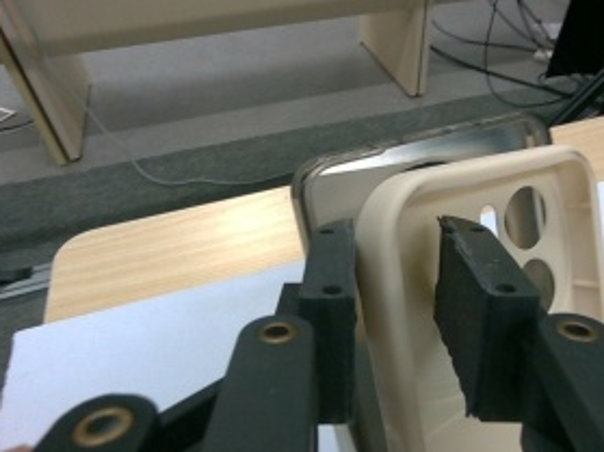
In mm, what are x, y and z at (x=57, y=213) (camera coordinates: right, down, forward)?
(-702, -38, 1452)

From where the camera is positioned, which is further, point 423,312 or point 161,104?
point 161,104

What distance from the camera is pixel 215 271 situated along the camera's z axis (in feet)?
1.049

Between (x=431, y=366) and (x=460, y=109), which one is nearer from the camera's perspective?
(x=431, y=366)

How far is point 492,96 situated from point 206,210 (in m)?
1.615

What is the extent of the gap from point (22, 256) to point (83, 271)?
1175mm

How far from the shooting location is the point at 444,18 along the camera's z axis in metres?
2.126

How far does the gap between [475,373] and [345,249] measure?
3.3cm

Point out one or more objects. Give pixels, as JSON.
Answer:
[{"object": "phone case", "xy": [408, 284]}]

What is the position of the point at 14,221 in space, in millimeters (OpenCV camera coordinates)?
(-815, -12, 1444)

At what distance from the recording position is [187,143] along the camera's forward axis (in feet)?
5.395

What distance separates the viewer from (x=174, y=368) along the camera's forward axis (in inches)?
9.66

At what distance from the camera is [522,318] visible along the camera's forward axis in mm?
72

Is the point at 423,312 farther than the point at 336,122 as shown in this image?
No

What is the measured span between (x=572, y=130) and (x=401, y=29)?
140.2 centimetres

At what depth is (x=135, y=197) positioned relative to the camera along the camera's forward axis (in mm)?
1466

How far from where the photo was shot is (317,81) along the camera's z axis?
6.194 feet

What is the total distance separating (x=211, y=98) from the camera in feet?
6.099
